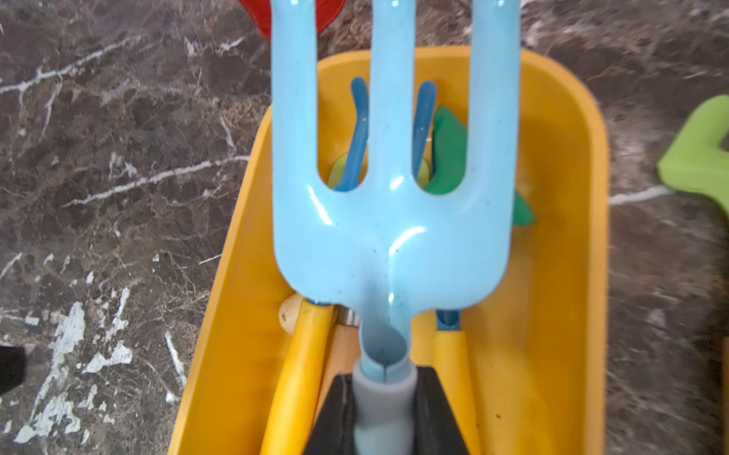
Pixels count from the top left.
(1) Let me know how far beyond the spot at (258, 450) the spot at (99, 147) sits along the viewing direction.
A) 92 mm B) 142 mm
Solution: B
(2) Give me the range from the camera to the spot at (245, 291).
A) 1140 mm B) 171 mm C) 605 mm D) 321 mm
Solution: B
(3) Say which is nearer to the lens: the spot at (391, 149) or the spot at (149, 372).
A) the spot at (391, 149) B) the spot at (149, 372)
Solution: A
(4) Check whether the distance from the camera to the spot at (362, 404) exceeds 180 mm.
A) No B) Yes
Solution: A
(5) How far from the camera would you say the spot at (287, 130) is?
A) 124 mm B) 39 mm C) 58 mm D) 85 mm
Solution: D
